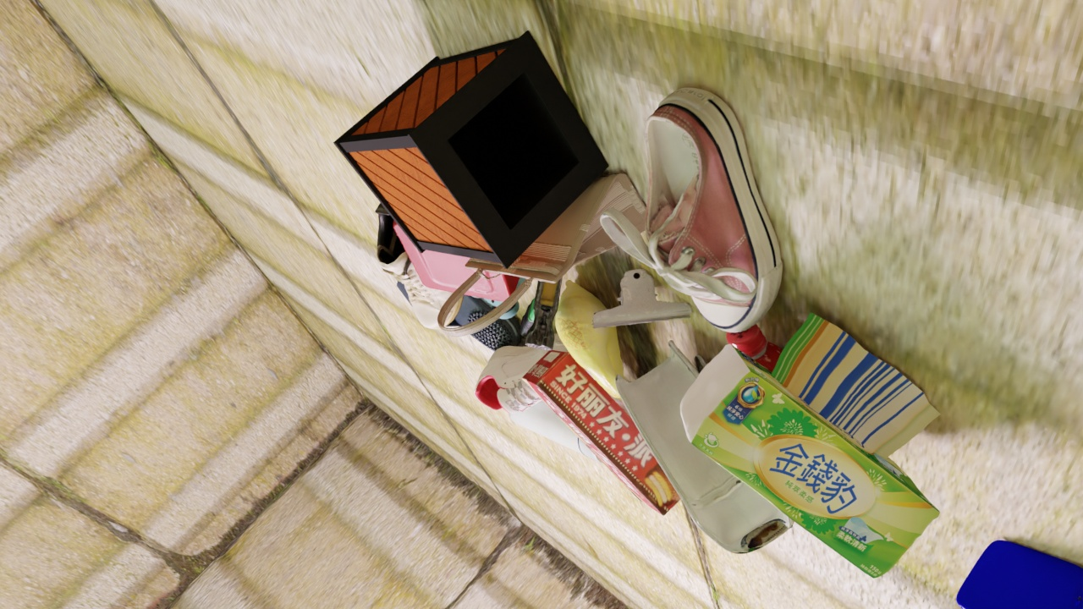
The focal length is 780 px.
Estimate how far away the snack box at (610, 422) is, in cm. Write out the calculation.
Edge pixels: (539, 359), (678, 502)
True size across the line of sight ≈ 25.6 cm
Apparent size = √((678 − 539)² + (502 − 359)²) = 199 px
Depth = focal length × true size ÷ apparent size = 780 × 25.6 ÷ 199 = 100.3 cm
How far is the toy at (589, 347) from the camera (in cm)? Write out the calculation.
Edge pixels: (562, 291), (620, 399)
True size across the line of sight ≈ 14.5 cm
Apparent size = √((620 − 562)² + (399 − 291)²) = 123 px
Depth = focal length × true size ÷ apparent size = 780 × 14.5 ÷ 123 = 92.0 cm
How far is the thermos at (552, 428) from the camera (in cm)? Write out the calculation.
Edge pixels: (508, 414), (595, 455)
True size across the line of sight ≈ 14.6 cm
Apparent size = √((595 − 508)² + (455 − 414)²) = 96 px
Depth = focal length × true size ÷ apparent size = 780 × 14.6 ÷ 96 = 118.6 cm
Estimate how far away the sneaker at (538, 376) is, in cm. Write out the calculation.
Edge pixels: (477, 384), (595, 384)
True size across the line of sight ≈ 17.1 cm
Apparent size = 595 − 477 = 118 px
Depth = focal length × true size ÷ apparent size = 780 × 17.1 ÷ 118 = 113.0 cm
